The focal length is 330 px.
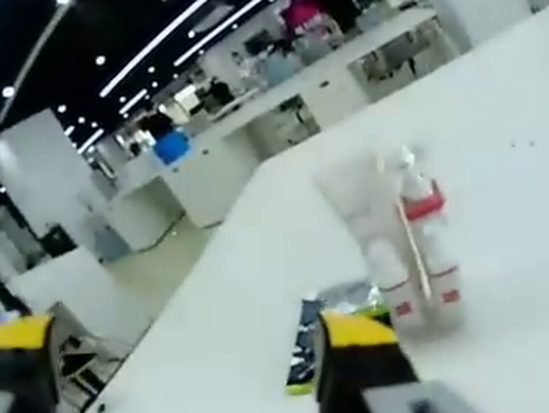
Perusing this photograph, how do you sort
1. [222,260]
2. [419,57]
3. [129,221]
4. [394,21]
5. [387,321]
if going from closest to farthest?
[387,321]
[222,260]
[394,21]
[419,57]
[129,221]

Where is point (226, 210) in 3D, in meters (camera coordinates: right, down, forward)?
(-0.439, 0.036, 2.967)

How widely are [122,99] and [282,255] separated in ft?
15.536

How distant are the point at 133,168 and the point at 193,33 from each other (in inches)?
98.99

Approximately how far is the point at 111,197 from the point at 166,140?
3.915ft

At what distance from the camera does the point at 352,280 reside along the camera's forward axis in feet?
1.359

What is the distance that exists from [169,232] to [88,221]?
3.941ft

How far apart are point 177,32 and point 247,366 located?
5.014 m

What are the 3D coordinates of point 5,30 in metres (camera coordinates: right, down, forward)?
(-2.445, -1.673, 1.972)

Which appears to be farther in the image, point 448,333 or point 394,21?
point 394,21

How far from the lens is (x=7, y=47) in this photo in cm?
220.3

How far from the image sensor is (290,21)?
4341 millimetres

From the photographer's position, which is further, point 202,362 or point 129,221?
point 129,221

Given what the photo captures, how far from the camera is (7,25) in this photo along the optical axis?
1.942m

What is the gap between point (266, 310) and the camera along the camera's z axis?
0.460 m

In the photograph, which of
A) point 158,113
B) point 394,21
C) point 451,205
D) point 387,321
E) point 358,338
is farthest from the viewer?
point 158,113

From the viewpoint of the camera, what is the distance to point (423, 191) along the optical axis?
249mm

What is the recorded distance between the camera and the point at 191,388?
0.380m

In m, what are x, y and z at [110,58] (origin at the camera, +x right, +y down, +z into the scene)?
(-2.353, -2.208, 4.056)

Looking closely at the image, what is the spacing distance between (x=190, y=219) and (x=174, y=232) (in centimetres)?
23.4

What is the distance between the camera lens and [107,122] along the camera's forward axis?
166.10 inches

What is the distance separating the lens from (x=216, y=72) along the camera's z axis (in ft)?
15.405

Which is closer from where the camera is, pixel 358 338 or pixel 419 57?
pixel 358 338
